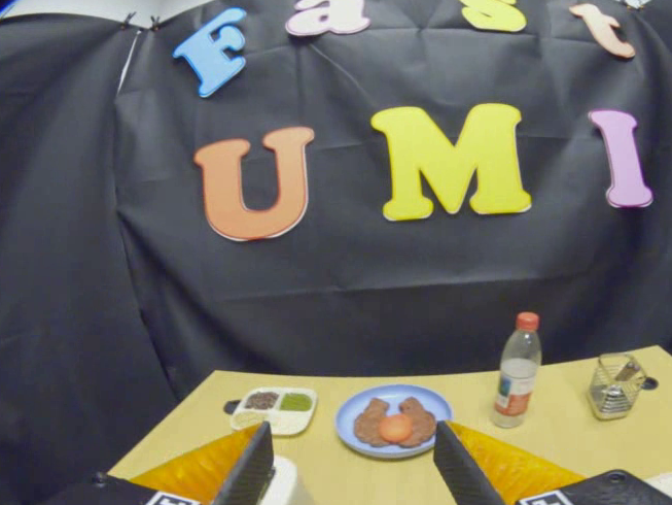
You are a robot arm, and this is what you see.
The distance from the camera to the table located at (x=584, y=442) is 0.326 m.
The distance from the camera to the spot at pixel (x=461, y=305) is 0.732 m.
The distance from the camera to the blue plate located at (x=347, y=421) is 0.515 m.
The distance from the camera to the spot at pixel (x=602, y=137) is 0.597 m.
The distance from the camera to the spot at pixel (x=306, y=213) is 0.786 m.
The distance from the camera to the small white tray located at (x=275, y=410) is 0.565 m.
